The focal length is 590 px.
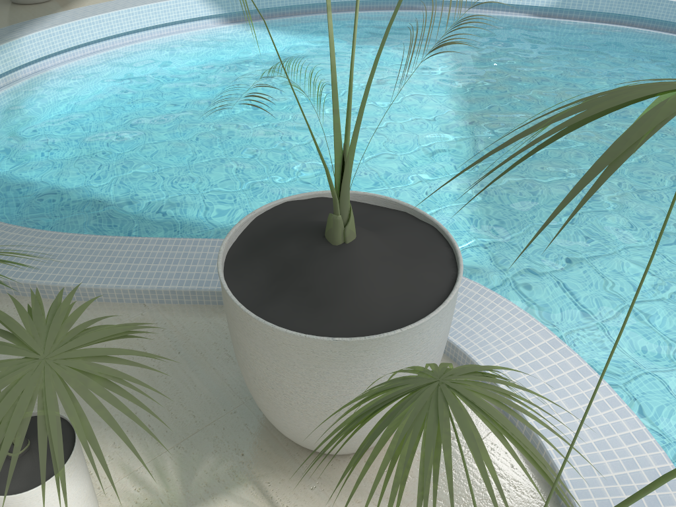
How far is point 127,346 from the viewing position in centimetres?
218

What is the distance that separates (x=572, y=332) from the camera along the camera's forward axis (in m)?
2.64

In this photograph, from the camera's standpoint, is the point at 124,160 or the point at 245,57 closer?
the point at 124,160

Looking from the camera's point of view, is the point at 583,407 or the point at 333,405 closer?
the point at 333,405

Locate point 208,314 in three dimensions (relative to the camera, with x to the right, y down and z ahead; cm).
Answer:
(-51, 24, 233)

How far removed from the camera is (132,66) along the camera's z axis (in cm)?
527

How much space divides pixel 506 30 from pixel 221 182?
13.6ft

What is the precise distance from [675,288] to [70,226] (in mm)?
3193

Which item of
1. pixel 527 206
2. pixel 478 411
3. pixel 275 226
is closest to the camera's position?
pixel 478 411

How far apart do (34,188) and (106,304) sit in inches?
64.0

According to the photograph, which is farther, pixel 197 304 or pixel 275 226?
pixel 197 304

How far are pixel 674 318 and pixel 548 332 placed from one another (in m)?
0.97

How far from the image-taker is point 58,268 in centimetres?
242

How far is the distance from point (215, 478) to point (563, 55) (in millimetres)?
5353

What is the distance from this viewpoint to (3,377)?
101 centimetres

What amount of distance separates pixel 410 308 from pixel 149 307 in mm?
1308

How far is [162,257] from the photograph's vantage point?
2.49 metres

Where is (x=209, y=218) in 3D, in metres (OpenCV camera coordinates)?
(-0.73, -0.20, 3.33)

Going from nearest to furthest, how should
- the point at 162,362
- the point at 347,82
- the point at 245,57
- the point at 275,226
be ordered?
the point at 275,226 < the point at 162,362 < the point at 347,82 < the point at 245,57

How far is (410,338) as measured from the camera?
4.58 feet

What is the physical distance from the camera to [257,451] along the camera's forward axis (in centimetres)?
183

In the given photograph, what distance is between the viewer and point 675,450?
2.16m

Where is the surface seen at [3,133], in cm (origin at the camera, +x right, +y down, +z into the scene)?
(-237, -85, 415)
